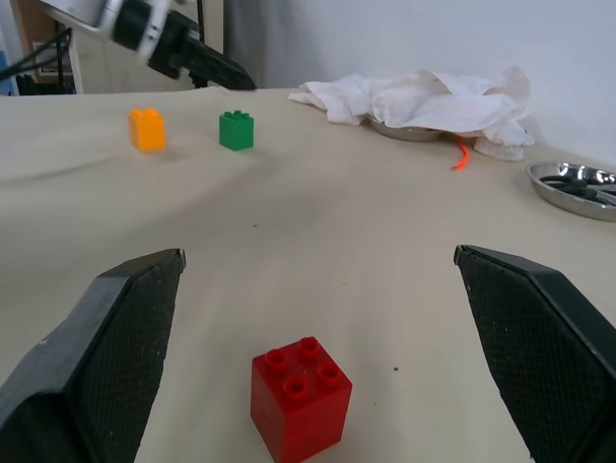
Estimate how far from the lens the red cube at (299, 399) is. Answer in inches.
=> 6.1 in
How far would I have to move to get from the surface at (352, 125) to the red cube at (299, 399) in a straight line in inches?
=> 23.1 in
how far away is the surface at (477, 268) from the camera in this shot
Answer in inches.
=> 3.7 in
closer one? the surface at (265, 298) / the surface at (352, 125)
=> the surface at (265, 298)
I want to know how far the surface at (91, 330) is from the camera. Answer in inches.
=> 2.5 in
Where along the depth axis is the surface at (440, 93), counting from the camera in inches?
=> 24.7 in
